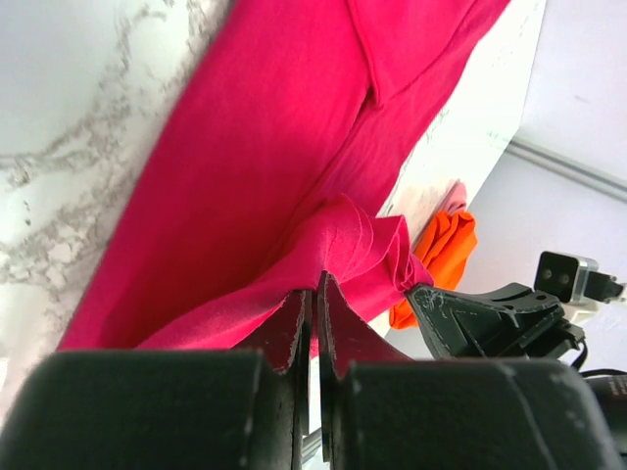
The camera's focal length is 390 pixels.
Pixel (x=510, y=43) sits 42.9 centimetres from the camera.
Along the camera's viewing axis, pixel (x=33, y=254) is 13.0 centimetres out.
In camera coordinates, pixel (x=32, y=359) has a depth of 15.1 centimetres.
